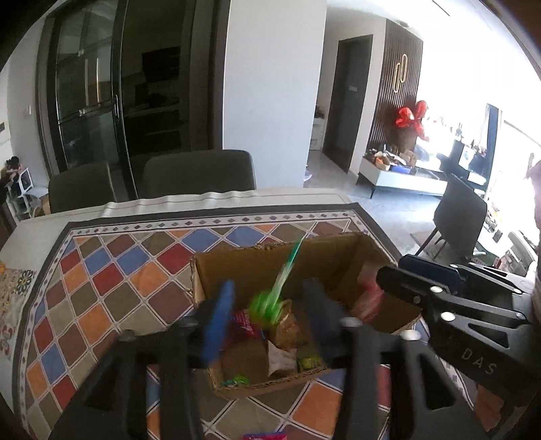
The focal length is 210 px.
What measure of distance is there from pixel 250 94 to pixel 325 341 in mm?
1321

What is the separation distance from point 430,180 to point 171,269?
3219 millimetres

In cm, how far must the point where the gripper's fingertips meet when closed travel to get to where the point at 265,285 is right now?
15.9

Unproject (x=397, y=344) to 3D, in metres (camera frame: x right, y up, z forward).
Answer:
(0.051, -0.045, 0.061)

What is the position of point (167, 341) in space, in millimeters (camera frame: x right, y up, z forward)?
(-40, -44, 68)

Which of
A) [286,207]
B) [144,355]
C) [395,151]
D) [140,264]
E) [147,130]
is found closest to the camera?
[144,355]

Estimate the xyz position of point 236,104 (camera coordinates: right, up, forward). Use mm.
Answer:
(-191, 762, 1086)

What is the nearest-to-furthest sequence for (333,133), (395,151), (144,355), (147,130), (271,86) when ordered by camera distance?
(144,355), (271,86), (395,151), (147,130), (333,133)

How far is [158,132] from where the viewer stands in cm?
263.7

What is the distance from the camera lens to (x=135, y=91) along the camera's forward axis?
7.494ft

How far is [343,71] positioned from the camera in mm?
2447

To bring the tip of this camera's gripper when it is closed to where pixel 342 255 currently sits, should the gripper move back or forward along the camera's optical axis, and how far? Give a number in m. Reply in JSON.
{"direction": "forward", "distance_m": 0.160}

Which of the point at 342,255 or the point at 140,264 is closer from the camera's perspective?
the point at 342,255

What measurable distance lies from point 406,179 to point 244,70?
7.304 ft

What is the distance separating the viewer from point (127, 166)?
1.226 m

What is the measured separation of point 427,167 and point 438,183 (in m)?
0.337

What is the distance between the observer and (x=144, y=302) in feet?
1.032

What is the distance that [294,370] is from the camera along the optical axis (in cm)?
23.6

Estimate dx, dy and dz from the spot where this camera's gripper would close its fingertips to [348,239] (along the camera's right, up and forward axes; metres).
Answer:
(0.111, 0.022, 0.142)

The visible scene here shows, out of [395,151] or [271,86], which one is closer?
[271,86]

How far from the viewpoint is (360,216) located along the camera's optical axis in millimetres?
583

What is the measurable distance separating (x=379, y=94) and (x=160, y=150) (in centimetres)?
318.0

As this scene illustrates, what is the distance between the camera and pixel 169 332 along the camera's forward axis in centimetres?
7.3

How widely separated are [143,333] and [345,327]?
1.100 feet

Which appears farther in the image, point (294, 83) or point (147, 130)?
point (147, 130)

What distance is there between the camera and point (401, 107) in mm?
1852

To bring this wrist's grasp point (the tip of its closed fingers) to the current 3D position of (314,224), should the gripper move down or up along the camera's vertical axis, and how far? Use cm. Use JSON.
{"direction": "up", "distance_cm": 5.0}
